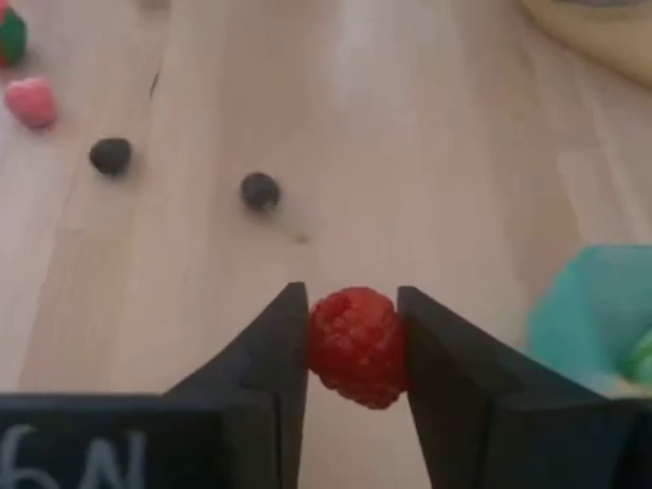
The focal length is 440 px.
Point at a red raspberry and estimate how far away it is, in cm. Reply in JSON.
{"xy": [356, 356], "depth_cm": 9.0}
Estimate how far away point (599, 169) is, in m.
0.302
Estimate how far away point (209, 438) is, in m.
0.034
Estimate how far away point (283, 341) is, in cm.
7.5
